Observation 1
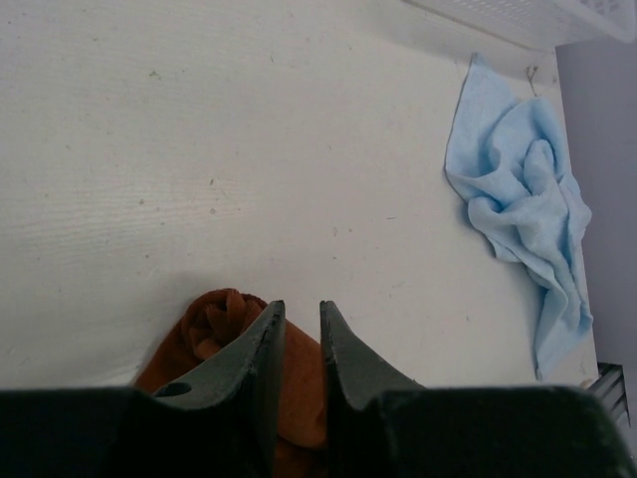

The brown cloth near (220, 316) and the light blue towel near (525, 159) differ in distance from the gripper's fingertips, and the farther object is the light blue towel.
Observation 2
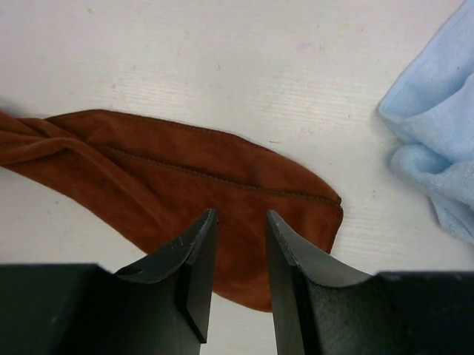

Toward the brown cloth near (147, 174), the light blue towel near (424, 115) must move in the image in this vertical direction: down.
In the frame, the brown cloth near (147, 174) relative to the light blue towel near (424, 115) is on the left.
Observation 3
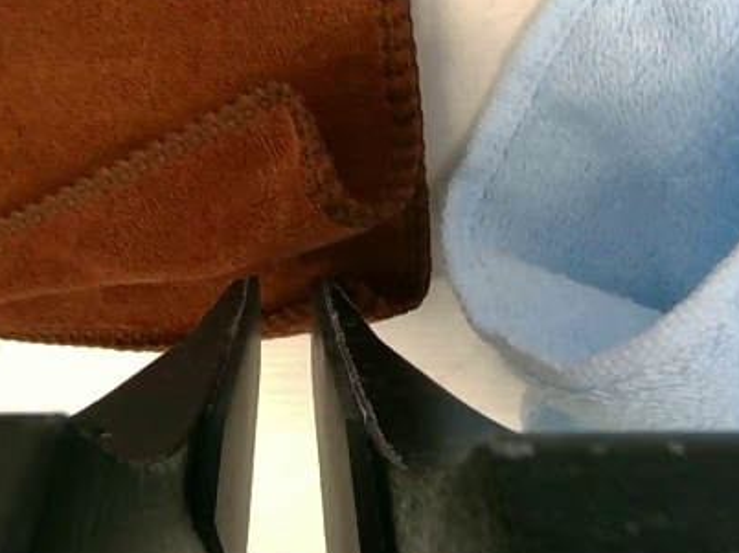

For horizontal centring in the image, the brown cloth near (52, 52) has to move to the right.
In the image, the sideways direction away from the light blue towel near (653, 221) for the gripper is left.
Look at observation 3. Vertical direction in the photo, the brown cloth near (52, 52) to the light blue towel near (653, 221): down.
